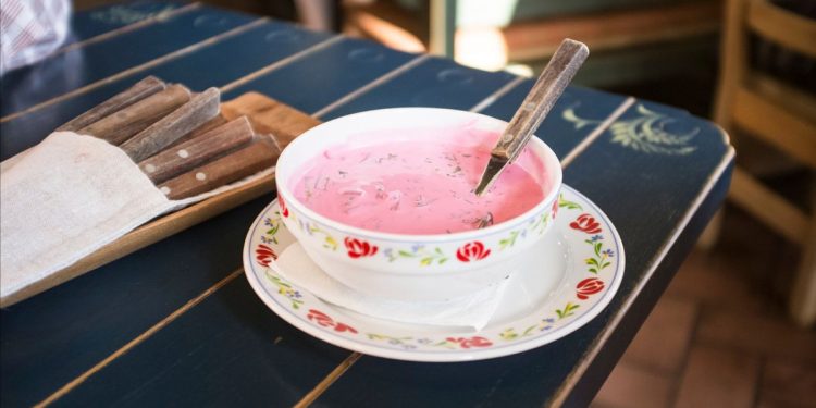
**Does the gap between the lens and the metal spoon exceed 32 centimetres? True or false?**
True

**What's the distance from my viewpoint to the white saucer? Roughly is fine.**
Approximately 62 centimetres

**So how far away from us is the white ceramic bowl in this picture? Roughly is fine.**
Approximately 59 centimetres

